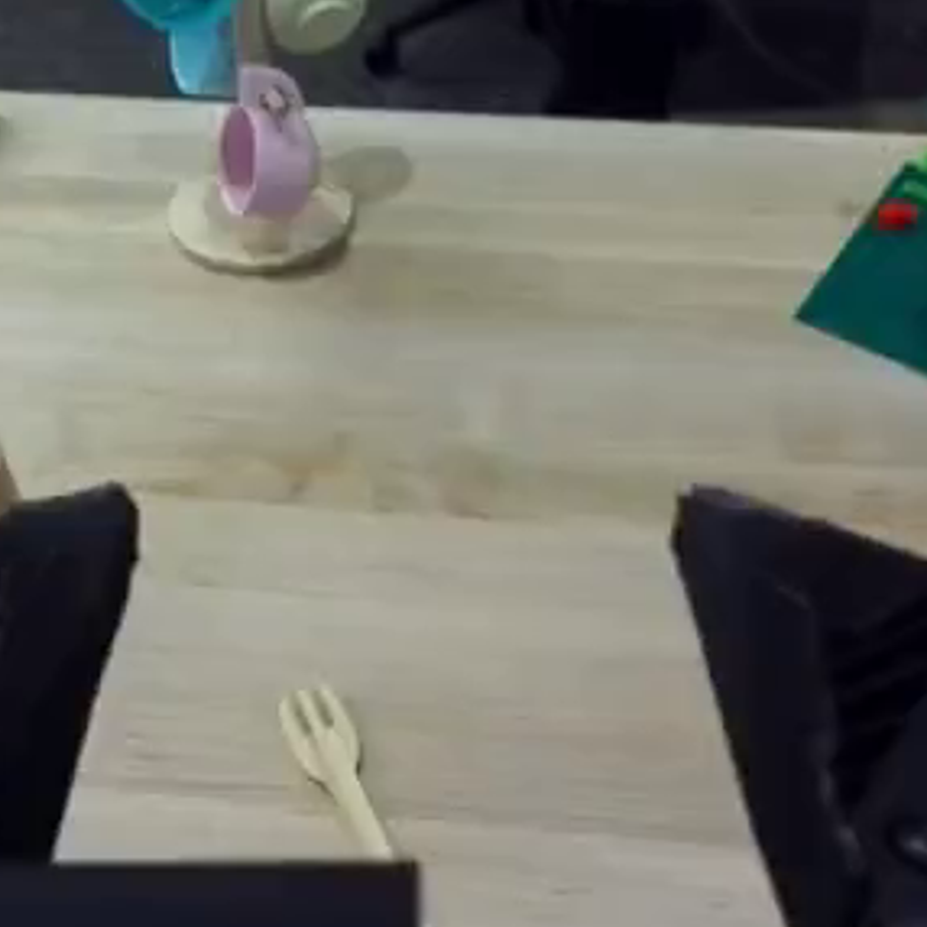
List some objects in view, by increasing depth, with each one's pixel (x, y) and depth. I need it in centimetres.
pink mug: [270, 160]; 56.3 cm
blue mug: [202, 59]; 60.0 cm

